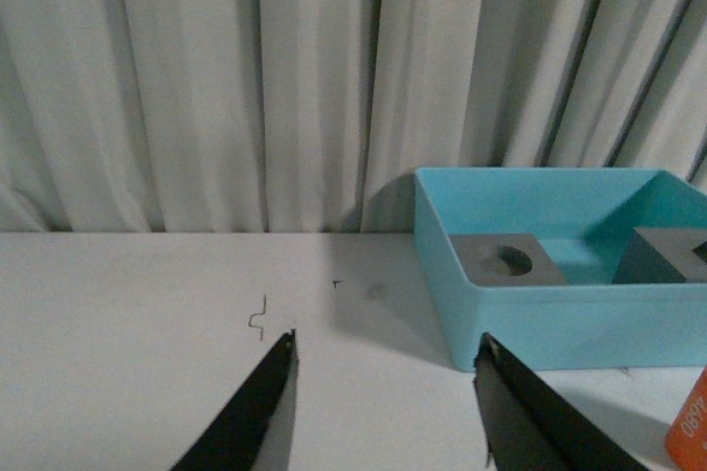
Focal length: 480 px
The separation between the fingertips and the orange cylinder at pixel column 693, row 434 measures 15 inches.
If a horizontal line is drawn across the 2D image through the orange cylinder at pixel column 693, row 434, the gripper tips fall above it.
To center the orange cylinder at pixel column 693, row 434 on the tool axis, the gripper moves 10 inches to the right and 9 inches down.
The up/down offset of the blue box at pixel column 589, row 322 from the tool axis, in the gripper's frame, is 8 inches down.
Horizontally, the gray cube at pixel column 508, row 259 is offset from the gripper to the right.
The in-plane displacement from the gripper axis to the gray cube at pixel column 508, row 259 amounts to 6 inches to the right and 7 inches down.
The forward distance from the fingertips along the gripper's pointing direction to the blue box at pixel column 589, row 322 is 9 inches.
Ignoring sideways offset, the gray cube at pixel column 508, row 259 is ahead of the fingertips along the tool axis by 12 inches.
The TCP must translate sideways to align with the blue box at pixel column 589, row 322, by 8 inches to the right.
